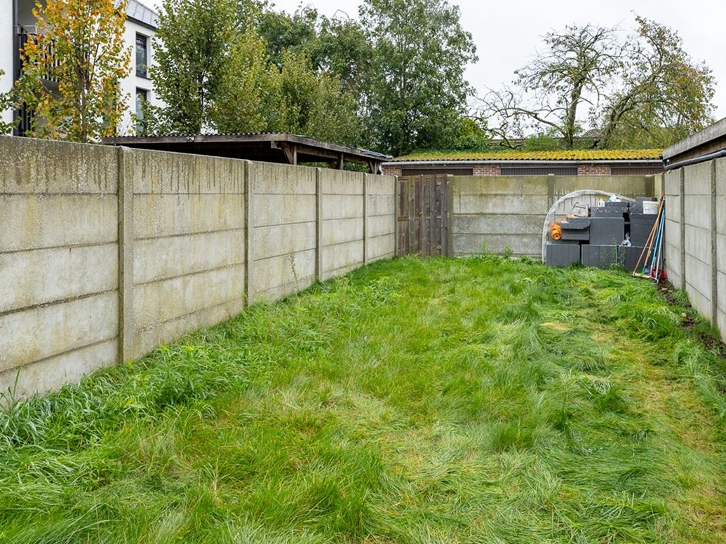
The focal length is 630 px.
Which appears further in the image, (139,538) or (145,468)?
(145,468)

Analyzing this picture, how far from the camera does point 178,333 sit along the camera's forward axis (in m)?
5.18

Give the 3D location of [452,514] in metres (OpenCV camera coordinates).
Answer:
(0.39, 1.00, 2.67)

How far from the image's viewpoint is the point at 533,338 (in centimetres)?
528

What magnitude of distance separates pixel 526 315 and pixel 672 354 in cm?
167

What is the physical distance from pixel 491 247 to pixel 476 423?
28.2ft

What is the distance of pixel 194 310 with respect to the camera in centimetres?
541

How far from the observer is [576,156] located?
17185 millimetres

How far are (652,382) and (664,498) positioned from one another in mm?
1882

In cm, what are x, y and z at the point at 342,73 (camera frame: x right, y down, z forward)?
(-90, -975, 3024)

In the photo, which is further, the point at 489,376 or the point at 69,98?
the point at 69,98

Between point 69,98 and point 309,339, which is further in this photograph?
point 69,98

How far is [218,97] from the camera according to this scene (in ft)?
47.0

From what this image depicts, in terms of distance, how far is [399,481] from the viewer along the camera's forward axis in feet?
9.77

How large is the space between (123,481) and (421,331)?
3.25 metres

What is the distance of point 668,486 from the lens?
2837 mm

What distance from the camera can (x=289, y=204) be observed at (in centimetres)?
718

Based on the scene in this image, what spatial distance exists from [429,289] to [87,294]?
188 inches

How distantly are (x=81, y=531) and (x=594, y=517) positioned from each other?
200 cm

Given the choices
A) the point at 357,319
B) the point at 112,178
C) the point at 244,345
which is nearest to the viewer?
the point at 112,178

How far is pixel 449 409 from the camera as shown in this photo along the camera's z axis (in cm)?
394

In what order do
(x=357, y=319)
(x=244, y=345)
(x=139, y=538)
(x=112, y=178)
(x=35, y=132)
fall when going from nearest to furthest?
(x=139, y=538)
(x=112, y=178)
(x=244, y=345)
(x=357, y=319)
(x=35, y=132)

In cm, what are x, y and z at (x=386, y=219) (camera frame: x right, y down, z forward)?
(46, -97, 1136)
